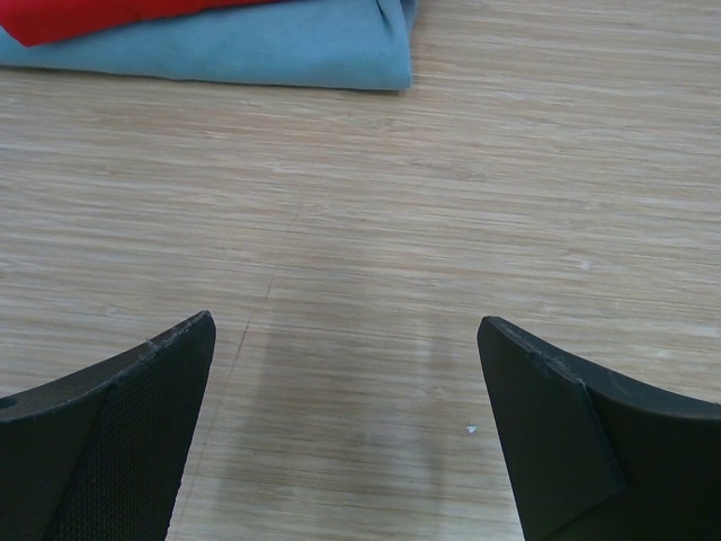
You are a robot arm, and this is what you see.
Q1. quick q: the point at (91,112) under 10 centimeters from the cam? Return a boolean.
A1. False

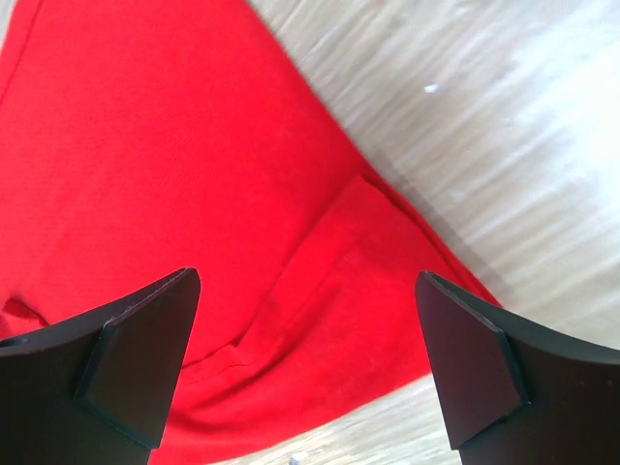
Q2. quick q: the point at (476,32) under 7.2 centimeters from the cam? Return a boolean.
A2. False

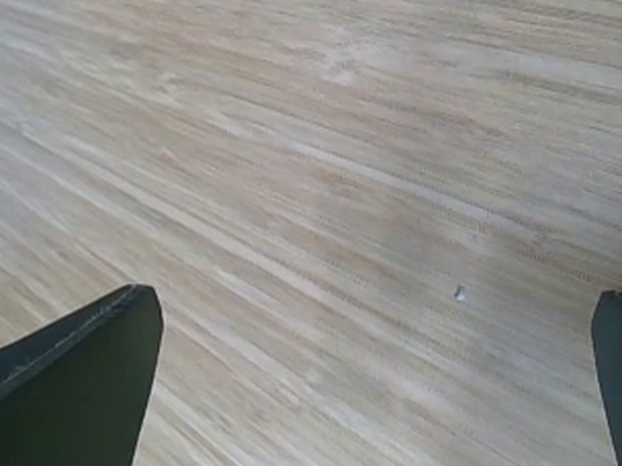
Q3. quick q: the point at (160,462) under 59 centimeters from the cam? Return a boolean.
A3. True

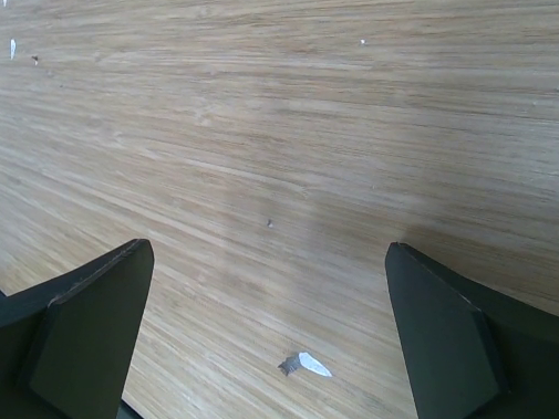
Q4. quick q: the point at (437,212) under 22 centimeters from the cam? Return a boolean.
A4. True

